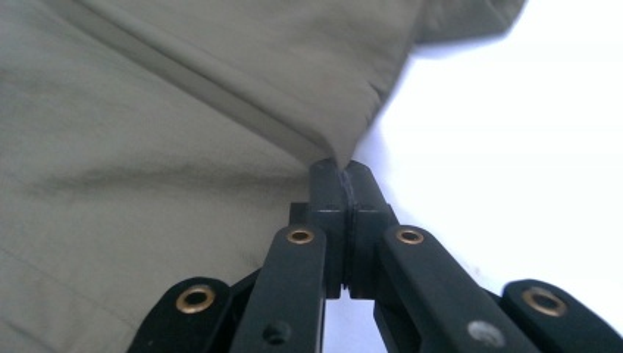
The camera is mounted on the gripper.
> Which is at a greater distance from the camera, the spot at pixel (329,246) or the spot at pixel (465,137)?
the spot at pixel (465,137)
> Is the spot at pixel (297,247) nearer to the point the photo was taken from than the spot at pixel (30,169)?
yes
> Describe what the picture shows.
A black gripper with brass-coloured rings at its joints is closed at the edge of a greyish-beige piece of fabric, with a bright white surface beside it.
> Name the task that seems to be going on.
Handling or folding cloth
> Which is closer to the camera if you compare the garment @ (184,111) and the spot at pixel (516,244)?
the spot at pixel (516,244)
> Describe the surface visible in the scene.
The visible surface is plain, bright and white.
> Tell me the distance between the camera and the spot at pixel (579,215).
0.126 m
